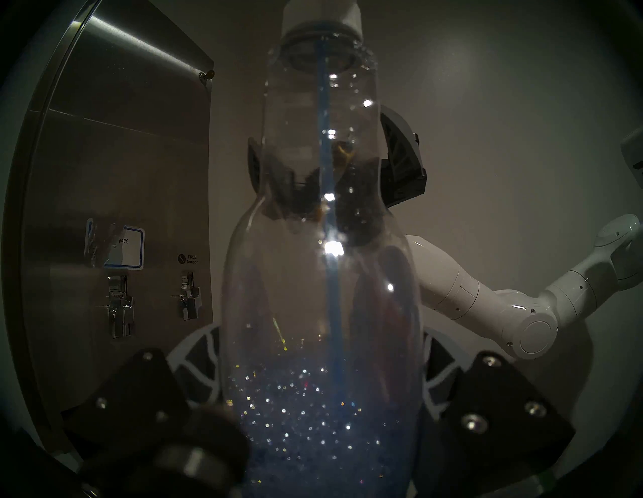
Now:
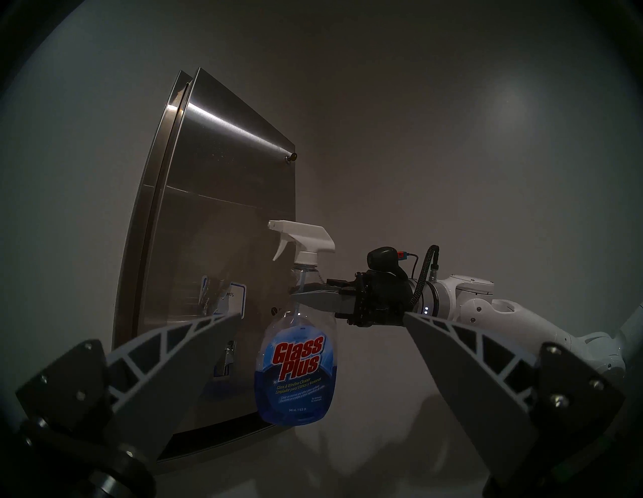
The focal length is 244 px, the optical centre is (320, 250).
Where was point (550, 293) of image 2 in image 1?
[464, 245]
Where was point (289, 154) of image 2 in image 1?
[205, 72]
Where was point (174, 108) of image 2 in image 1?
[78, 23]
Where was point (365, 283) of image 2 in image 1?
moved
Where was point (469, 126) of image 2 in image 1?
[407, 72]
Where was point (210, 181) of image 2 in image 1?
[100, 100]
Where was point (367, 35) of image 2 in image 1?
out of view
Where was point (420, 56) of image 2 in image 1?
out of view
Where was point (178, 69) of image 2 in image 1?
out of view
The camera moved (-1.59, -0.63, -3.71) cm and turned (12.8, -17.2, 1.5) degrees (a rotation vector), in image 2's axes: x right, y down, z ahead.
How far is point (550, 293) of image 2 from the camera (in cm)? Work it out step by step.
Same point in image 1: (464, 245)
Lens distortion: too large to triangulate
Estimated depth ≈ 51.0 cm
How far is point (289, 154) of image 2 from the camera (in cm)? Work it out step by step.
Same point in image 1: (205, 72)
Lens distortion: too large to triangulate
Estimated depth ≈ 62.8 cm
